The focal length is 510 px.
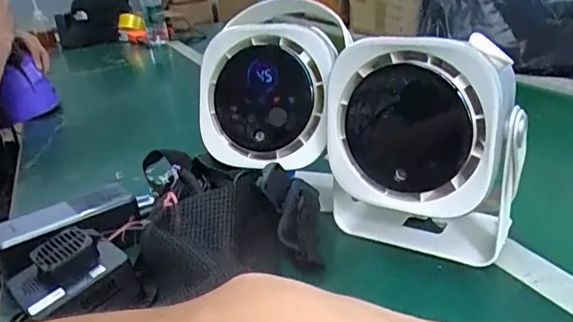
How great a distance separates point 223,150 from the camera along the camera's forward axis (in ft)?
1.72

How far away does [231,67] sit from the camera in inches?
22.17

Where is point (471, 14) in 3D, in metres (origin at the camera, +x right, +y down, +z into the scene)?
(0.401, -0.316, 1.106)

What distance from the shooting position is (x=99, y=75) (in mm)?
1215

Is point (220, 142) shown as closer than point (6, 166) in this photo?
Yes

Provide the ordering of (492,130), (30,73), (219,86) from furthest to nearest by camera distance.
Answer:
(30,73) > (219,86) > (492,130)

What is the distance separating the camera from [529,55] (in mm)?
1018

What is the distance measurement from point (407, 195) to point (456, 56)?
0.396 feet

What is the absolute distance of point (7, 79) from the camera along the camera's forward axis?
0.86 meters

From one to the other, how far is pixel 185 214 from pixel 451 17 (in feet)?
3.00

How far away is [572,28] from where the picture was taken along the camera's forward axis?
96.8 centimetres

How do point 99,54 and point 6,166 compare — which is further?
point 99,54

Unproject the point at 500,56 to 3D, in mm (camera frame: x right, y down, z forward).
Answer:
(161, -78, 385)

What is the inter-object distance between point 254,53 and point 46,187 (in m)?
0.35

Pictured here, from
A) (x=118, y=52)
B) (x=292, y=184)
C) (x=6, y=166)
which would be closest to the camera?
(x=292, y=184)

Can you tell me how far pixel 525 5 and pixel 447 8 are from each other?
163 mm

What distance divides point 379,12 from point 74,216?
3.746ft

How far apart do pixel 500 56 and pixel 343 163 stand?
0.511ft

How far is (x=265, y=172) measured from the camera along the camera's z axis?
1.596ft

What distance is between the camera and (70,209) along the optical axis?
1.575 ft

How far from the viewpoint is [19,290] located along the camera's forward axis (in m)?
0.38

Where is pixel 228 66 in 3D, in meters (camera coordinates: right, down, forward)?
(-0.064, -0.104, 0.561)

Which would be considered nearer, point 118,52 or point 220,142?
point 220,142
